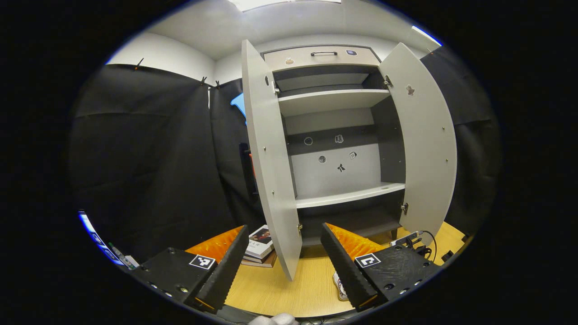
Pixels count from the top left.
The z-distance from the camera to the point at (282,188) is 32.6 cm.
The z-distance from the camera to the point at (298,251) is 39.8 cm.
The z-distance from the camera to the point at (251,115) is 20.8 cm.
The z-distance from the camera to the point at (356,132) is 63.1 cm.
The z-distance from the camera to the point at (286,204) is 33.6 cm.
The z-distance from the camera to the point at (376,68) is 39.4 cm.
